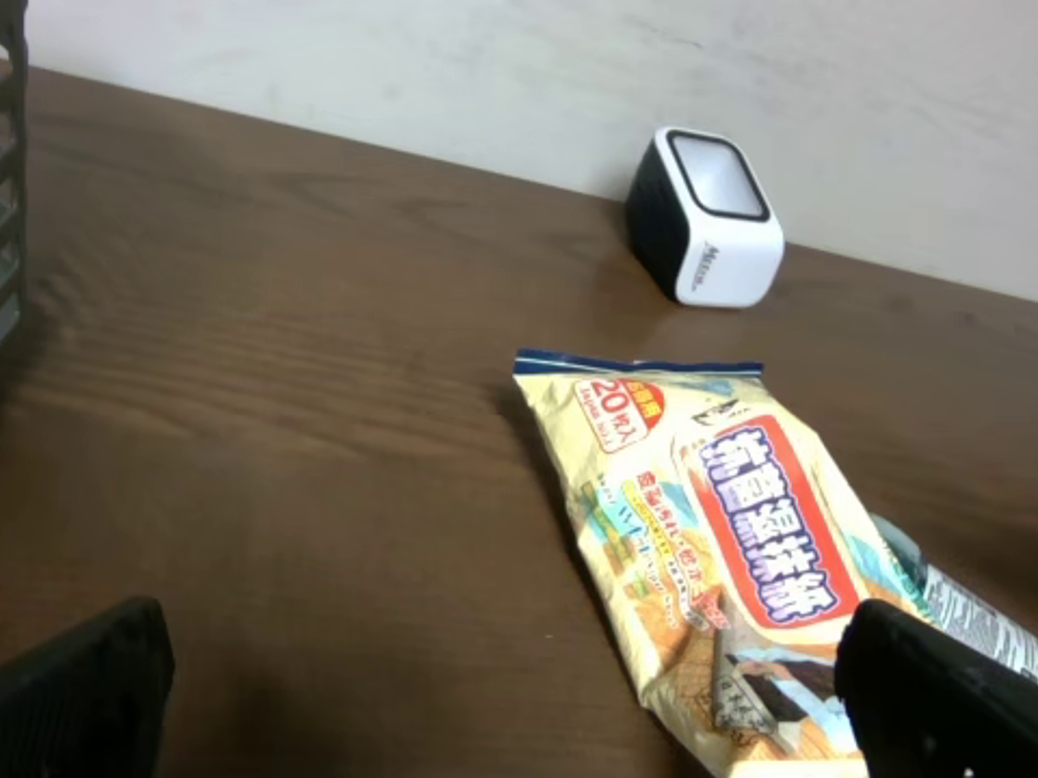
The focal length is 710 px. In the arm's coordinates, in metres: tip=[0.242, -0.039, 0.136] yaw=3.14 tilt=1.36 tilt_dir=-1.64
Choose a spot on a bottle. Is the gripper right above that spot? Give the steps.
Bottle: at (967, 619)
Spot straight below the gripper: below the image
Gap right in the image ≈ 0.216 m
Gap up in the image ≈ 0.100 m
Image right, in the arm's axes = (cos(yaw), sin(yaw)) = (cos(3.14), sin(3.14)) = (-1.000, 0.002)
Image up, in the arm's axes = (-sin(yaw), cos(yaw)) = (-0.002, -1.000)
Move = gap right * image right + gap up * image up = 0.216 * (-1.000, 0.002) + 0.100 * (-0.002, -1.000) = (-0.216, -0.100) m
Goal = tip + move = (0.242, -0.039) + (-0.216, -0.100) = (0.026, -0.139) m
Length of the move = sqrt((-0.216)^2 + (-0.100)^2) = 0.238 m
Lined up (within 0.02 m)? 0.238 >= 0.02, so no
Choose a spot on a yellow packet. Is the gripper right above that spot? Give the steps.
Yellow packet: at (734, 550)
Spot straight below the gripper: below the image
Gap right in the image ≈ 0.124 m
Gap up in the image ≈ 0.118 m
Image right, in the arm's axes = (cos(yaw), sin(yaw)) = (cos(3.14), sin(3.14)) = (-1.000, 0.002)
Image up, in the arm's axes = (-sin(yaw), cos(yaw)) = (-0.002, -1.000)
Move = gap right * image right + gap up * image up = 0.124 * (-1.000, 0.002) + 0.118 * (-0.002, -1.000) = (-0.124, -0.118) m
Goal = tip + move = (0.242, -0.039) + (-0.124, -0.118) = (0.118, -0.157) m
Length of the move = sqrt((-0.124)^2 + (-0.118)^2) = 0.171 m
Lined up (within 0.02 m)? 0.171 >= 0.02, so no
